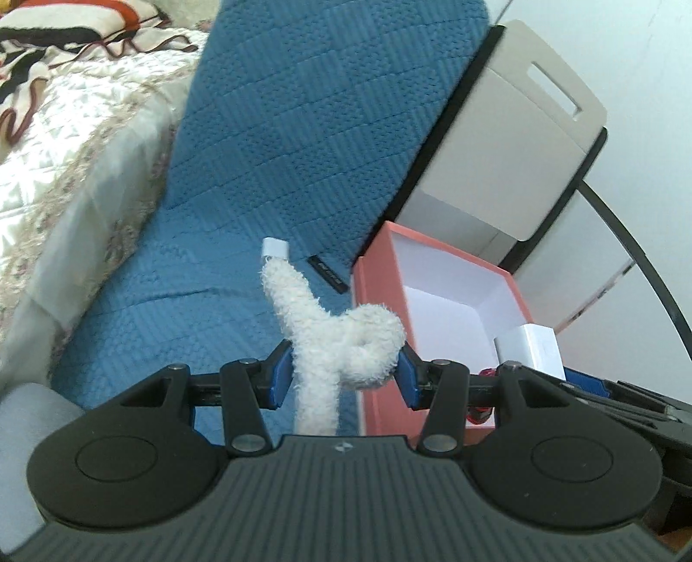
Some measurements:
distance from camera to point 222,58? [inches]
13.9 inches
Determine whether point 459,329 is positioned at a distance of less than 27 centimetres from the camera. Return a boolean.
false
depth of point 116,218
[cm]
33.5 centimetres
